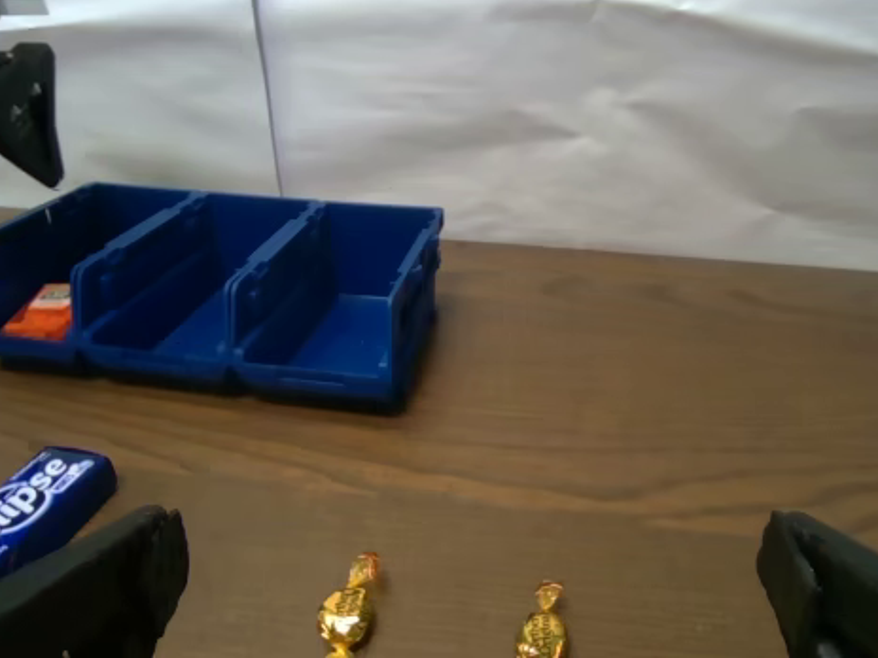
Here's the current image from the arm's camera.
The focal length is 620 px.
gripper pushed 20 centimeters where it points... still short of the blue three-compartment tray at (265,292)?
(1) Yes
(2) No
1
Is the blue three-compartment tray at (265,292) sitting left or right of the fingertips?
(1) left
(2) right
1
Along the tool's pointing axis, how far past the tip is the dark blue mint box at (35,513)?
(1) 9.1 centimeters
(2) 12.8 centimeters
2
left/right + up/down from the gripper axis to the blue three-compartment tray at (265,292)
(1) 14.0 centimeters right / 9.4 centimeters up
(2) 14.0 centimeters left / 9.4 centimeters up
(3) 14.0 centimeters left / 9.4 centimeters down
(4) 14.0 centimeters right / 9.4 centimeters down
3
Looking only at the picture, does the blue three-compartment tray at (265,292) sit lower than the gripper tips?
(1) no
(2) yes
1
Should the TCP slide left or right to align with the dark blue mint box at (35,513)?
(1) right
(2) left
2
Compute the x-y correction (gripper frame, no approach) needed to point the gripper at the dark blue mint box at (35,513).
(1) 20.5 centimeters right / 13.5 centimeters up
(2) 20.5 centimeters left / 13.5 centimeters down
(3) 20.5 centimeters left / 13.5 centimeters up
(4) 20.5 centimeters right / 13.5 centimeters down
2
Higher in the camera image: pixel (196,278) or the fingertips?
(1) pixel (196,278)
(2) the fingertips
1
